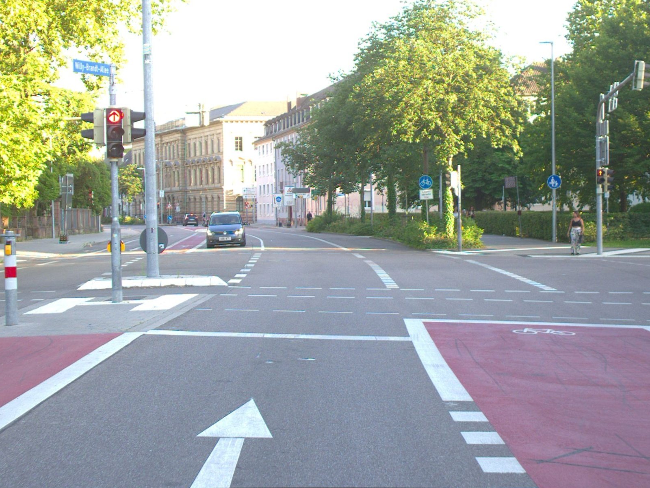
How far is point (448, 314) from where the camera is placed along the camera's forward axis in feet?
69.6

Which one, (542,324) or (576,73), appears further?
(576,73)

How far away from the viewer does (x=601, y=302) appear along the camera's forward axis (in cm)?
2521

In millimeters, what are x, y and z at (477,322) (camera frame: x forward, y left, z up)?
(19518, -2134, -1091)

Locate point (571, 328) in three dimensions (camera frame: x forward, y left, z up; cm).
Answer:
(1915, -339, -115)

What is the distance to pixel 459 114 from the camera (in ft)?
178

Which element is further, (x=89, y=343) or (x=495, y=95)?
(x=495, y=95)

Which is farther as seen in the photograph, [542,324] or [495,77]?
[495,77]

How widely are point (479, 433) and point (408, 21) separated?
5418 cm

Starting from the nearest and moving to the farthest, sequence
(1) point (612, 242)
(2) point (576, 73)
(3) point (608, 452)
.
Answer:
(3) point (608, 452), (1) point (612, 242), (2) point (576, 73)

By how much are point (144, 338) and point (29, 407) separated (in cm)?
557

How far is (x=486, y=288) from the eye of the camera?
29.2 m

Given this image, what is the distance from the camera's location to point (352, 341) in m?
16.5

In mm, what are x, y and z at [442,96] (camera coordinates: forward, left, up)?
(55960, -4709, 5902)

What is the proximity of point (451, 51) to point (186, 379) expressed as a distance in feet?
140

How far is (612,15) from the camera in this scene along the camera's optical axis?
6639 cm

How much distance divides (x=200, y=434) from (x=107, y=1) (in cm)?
4271

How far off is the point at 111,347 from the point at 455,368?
12.8ft

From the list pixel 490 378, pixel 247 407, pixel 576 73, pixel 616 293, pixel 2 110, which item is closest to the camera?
pixel 247 407

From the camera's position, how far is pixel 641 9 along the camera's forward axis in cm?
5962

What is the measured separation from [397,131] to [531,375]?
45.4 metres

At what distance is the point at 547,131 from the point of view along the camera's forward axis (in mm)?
67949

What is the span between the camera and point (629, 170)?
2340 inches
